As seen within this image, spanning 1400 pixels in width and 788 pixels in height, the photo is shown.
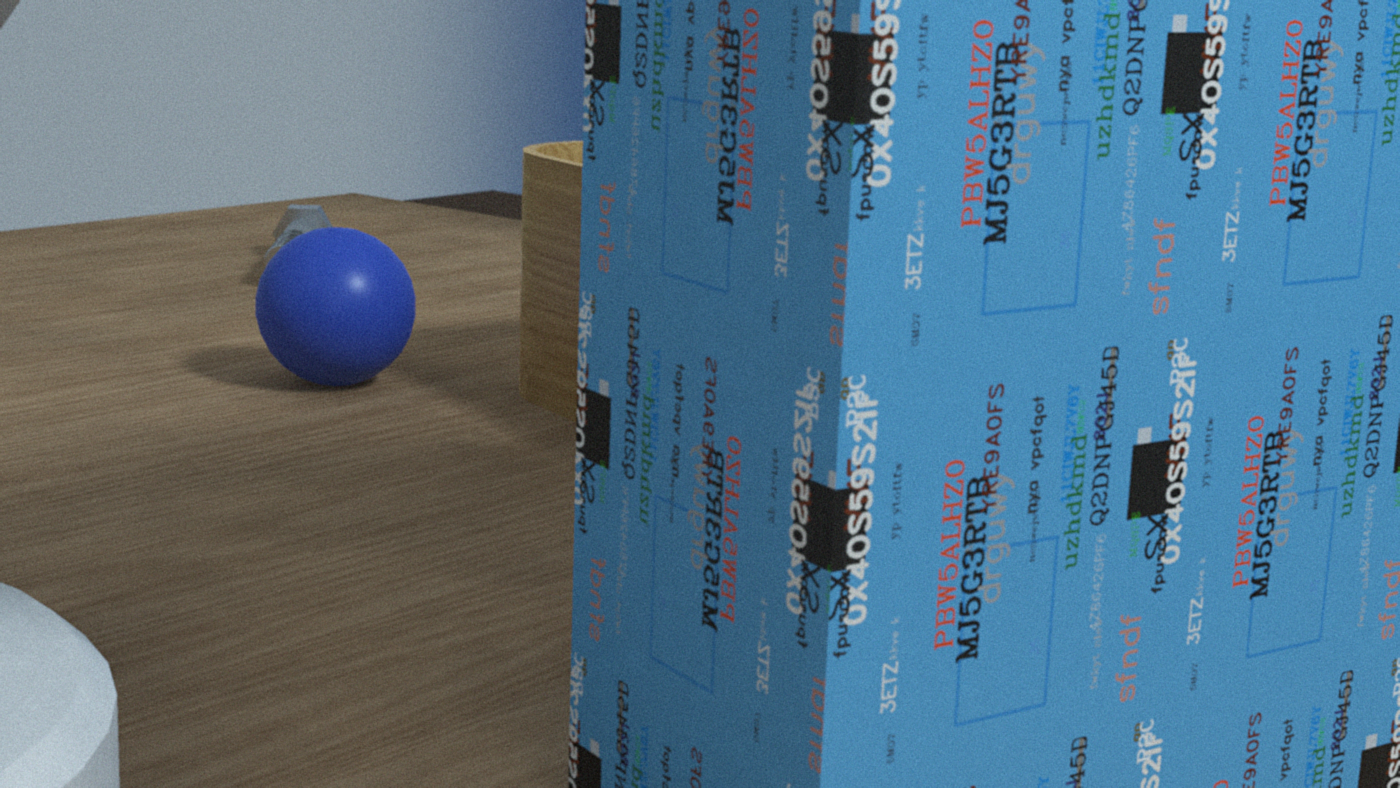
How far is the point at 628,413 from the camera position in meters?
0.290

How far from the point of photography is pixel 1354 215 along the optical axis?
292 millimetres

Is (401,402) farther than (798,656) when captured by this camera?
Yes

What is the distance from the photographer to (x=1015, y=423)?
265 millimetres

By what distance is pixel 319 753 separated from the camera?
1.087 feet

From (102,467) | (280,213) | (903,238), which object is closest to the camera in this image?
(903,238)

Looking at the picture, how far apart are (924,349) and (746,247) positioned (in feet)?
0.085

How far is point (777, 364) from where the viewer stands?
0.849 feet

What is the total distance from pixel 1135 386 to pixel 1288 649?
0.180 feet

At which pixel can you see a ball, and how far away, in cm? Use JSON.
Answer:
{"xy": [335, 306], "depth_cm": 55.2}

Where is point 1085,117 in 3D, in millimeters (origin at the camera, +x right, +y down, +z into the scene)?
(47, -34, 261)

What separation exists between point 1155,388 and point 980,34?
57 mm

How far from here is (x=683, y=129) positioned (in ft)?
0.890

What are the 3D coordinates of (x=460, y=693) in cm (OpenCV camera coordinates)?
(-4.0, 5.1, 35.8)

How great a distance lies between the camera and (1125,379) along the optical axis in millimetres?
274

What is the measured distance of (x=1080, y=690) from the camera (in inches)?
11.10

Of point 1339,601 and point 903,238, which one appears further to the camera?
point 1339,601
